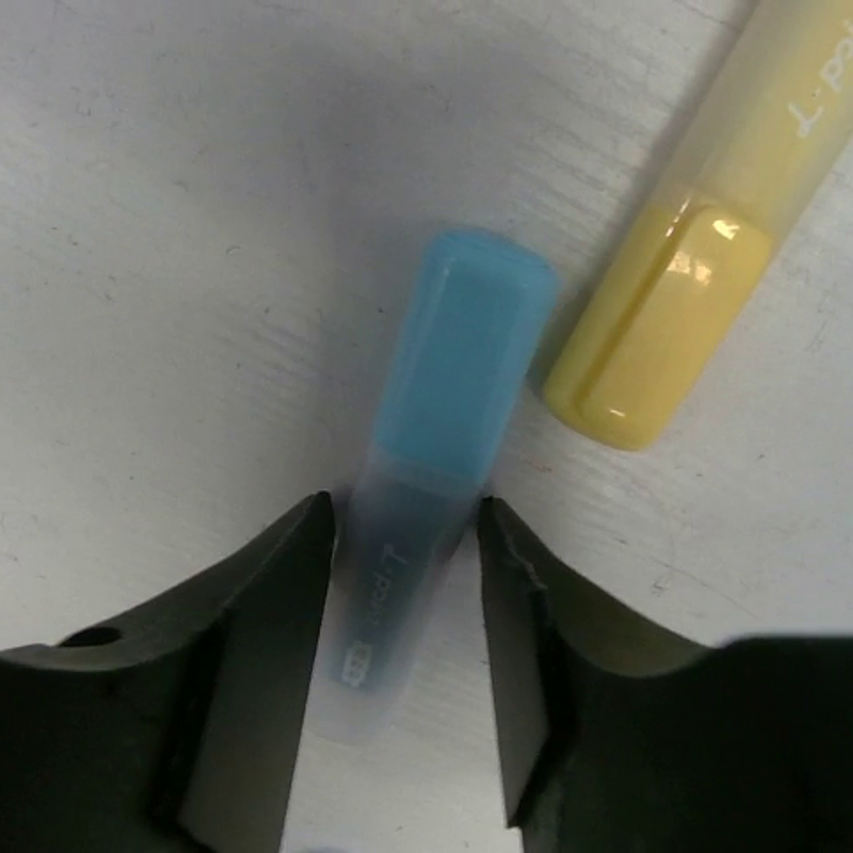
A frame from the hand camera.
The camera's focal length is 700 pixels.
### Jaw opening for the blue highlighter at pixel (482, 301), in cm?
The blue highlighter at pixel (482, 301) measures 2.3 centimeters across.

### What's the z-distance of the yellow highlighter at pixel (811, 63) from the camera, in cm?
In camera coordinates, the yellow highlighter at pixel (811, 63) has a depth of 10.6 centimeters.

